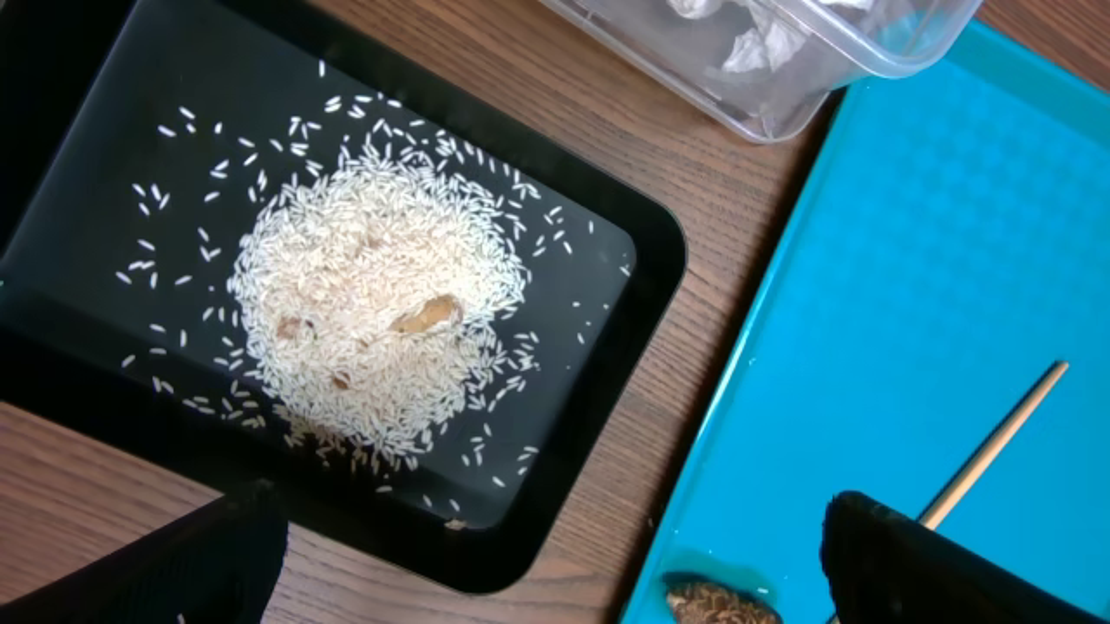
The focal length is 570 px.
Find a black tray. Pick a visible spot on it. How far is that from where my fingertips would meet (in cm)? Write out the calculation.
Where the fingertips would meet: at (550, 513), depth ≈ 9.5 cm
Black tray: at (573, 243), depth ≈ 27.0 cm
Forward = object depth - fingertip depth = 27.0 - 9.5 = 17.5 cm
Right of the fingertips ≈ 0.9 cm
Down from the fingertips ≈ -6.7 cm
Distance = sqrt(forward^2 + right^2 + down^2) = sqrt(17.5^2 + 0.9^2 + (-6.7)^2) = 18.8 cm
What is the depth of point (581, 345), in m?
0.28
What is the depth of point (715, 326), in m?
0.29
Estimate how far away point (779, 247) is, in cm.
27.1
